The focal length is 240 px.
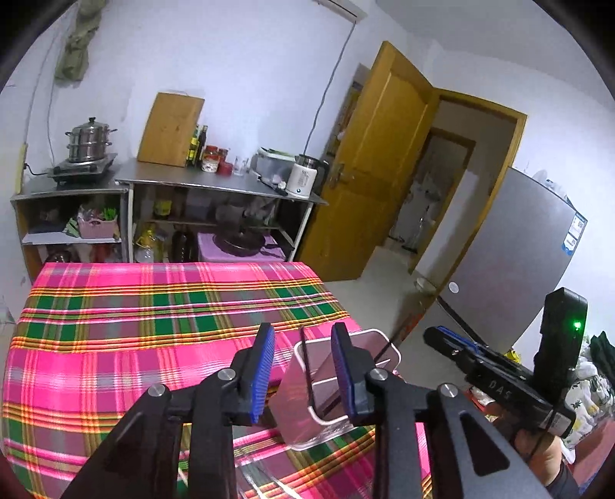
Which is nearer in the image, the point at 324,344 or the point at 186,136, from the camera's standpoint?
the point at 324,344

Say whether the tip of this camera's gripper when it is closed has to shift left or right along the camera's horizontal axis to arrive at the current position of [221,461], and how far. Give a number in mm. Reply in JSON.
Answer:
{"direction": "left", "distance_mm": 21}

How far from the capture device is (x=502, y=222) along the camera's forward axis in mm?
771

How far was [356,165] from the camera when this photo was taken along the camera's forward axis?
146.4cm

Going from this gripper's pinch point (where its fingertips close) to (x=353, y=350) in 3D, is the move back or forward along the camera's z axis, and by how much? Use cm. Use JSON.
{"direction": "back", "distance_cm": 3.7}

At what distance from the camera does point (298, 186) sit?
1270mm

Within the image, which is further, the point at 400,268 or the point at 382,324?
the point at 400,268

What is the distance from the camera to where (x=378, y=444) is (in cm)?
5.1

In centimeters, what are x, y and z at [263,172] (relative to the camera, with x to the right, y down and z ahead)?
(-25.9, -61.1, 139.6)

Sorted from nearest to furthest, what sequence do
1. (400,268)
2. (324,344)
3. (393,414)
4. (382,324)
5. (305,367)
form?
(393,414), (305,367), (324,344), (382,324), (400,268)

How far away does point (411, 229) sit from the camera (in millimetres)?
3703

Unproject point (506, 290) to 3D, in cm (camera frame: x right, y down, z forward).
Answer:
(89.6, 9.7, 76.5)

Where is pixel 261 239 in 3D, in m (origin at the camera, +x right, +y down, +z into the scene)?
(-0.264, -0.178, 1.434)

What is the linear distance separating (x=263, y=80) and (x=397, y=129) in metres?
1.006

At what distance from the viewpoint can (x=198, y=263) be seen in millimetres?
550

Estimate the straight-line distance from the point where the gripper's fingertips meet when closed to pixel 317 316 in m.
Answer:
0.412

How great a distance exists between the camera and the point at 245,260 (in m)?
1.329

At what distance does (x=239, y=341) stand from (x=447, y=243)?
2.950 meters

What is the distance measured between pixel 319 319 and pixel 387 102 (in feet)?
4.986

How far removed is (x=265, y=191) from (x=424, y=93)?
150.5 centimetres

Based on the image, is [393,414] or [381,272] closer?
[393,414]

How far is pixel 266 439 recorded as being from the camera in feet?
0.860

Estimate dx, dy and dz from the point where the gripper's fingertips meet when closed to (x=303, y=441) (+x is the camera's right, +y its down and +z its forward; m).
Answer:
(-0.002, 0.196, 0.123)

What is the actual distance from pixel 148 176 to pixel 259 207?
2.651 feet

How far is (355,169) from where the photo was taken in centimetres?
148.3

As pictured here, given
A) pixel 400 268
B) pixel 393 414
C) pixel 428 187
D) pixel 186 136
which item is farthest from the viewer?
pixel 428 187

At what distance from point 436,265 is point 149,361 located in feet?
10.305
